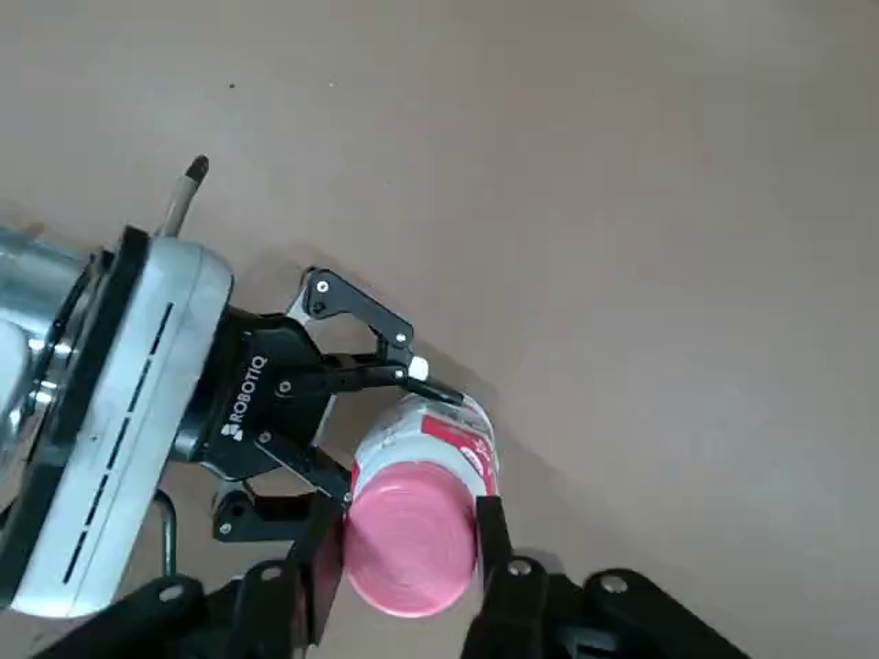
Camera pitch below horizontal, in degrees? 86
